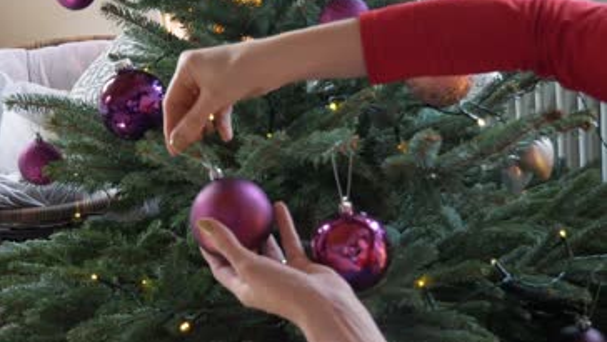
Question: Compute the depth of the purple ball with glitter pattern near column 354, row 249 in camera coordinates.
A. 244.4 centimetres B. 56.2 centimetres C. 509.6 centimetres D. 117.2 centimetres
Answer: D

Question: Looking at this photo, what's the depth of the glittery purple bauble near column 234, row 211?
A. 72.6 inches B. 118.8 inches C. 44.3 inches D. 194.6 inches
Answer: C

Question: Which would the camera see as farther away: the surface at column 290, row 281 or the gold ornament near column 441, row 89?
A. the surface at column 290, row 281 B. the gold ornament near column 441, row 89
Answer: B

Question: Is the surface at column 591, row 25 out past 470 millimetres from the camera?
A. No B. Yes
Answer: B

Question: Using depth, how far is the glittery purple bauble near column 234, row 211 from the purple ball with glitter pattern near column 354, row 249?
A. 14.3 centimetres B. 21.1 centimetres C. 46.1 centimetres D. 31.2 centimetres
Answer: A

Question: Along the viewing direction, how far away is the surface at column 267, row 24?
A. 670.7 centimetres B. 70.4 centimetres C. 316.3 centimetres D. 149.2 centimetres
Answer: D

